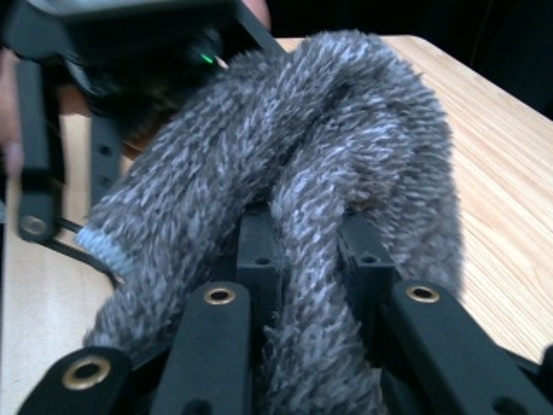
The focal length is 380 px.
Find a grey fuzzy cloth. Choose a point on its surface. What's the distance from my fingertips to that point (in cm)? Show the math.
Where the fingertips would meet: pixel (297, 229), depth ≈ 11.2 cm
Grey fuzzy cloth: pixel (291, 163), depth ≈ 9.4 cm
Forward = object depth - fingertip depth = 9.4 - 11.2 = -1.8 cm
Right of the fingertips ≈ -0.3 cm
Down from the fingertips ≈ -1.7 cm
Straight-line distance = √(forward² + right² + down²) = √((-1.8)² + (-0.3)² + (-1.7)²) = 2.5 cm
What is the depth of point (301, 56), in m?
0.10
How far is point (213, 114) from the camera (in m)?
0.09
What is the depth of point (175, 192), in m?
0.09
